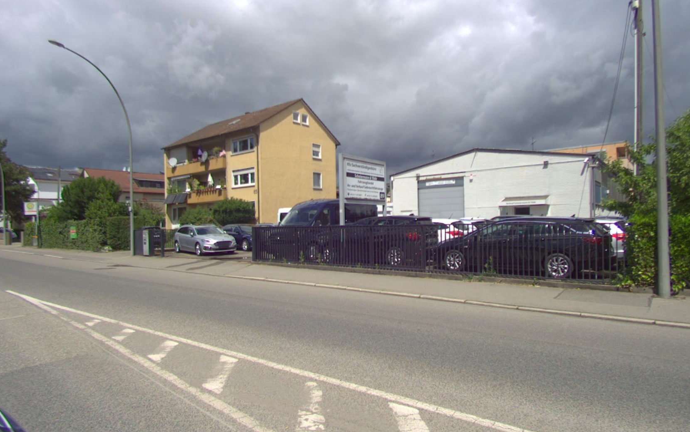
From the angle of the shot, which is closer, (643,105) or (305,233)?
(643,105)

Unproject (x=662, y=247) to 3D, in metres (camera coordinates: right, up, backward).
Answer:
(6.07, -0.59, -8.03)

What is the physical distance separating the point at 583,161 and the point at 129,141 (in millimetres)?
27189

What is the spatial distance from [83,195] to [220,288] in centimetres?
2152

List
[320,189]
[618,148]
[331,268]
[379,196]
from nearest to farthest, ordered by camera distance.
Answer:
[331,268] < [379,196] < [320,189] < [618,148]

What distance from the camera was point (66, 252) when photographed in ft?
86.4

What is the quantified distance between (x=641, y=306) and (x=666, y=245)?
1388 mm

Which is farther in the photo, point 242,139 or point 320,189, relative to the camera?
point 320,189

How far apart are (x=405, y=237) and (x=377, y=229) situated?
899 millimetres

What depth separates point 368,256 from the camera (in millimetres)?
12506

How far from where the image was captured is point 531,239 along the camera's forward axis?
10.4m

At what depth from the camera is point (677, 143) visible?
910 centimetres

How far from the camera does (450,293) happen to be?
8.99 m

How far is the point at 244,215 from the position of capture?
105 ft

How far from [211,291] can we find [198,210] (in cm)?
2676

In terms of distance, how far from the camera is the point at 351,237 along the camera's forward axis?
42.5 feet

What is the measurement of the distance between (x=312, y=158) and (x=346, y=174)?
25.1m

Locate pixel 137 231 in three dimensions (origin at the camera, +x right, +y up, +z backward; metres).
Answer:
(-12.94, -0.92, -25.74)

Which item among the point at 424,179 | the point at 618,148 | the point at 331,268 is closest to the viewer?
the point at 331,268

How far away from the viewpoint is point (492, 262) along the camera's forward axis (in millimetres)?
10524

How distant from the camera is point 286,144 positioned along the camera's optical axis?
1416 inches

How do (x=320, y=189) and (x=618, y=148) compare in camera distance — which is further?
(x=618, y=148)

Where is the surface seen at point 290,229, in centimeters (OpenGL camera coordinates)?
(-192, -49, -1471)
